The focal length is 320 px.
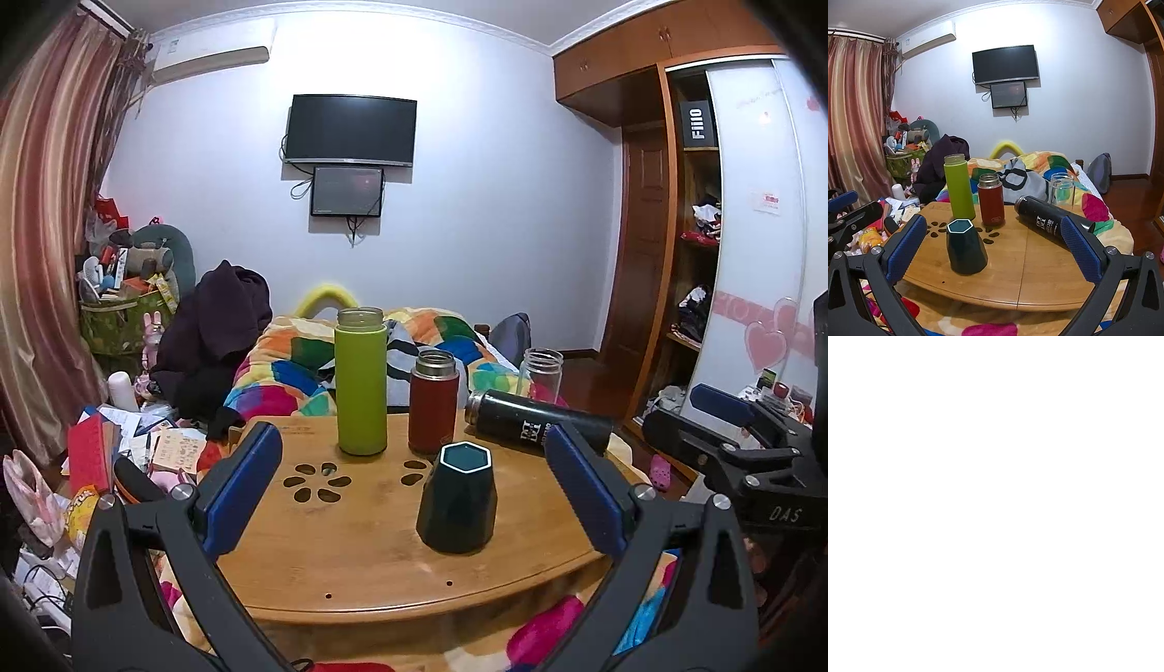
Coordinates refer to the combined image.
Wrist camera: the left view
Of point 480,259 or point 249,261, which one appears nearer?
point 249,261

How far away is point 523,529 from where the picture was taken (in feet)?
0.849

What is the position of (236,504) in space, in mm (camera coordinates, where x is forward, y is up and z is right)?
(73, -50, -53)

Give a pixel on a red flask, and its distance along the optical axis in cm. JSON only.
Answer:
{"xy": [434, 403], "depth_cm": 37.0}

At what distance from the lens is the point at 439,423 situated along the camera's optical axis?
14.85 inches

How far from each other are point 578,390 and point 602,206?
4.860 feet

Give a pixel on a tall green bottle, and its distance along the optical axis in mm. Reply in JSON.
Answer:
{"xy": [361, 380], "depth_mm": 355}

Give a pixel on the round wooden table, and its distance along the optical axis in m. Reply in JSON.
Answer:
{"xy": [362, 558], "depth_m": 0.223}

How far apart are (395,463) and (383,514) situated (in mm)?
93

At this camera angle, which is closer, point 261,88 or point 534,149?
point 261,88

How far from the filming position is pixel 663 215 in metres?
1.660

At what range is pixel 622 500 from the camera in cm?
6.4

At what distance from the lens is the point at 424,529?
0.245m

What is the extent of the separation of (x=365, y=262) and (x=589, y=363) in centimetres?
196.3

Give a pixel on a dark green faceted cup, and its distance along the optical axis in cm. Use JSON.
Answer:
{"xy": [457, 499], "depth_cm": 22.7}

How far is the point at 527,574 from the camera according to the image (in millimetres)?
203

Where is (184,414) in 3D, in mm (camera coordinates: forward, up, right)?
(665, -212, -614)

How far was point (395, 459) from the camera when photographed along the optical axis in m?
0.377

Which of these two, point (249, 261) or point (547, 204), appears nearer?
point (249, 261)

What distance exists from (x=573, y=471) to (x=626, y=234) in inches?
106.08

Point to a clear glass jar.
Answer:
(541, 374)

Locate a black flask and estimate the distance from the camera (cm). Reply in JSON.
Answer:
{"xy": [533, 421], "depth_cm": 38.5}

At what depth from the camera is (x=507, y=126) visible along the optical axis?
5.685ft
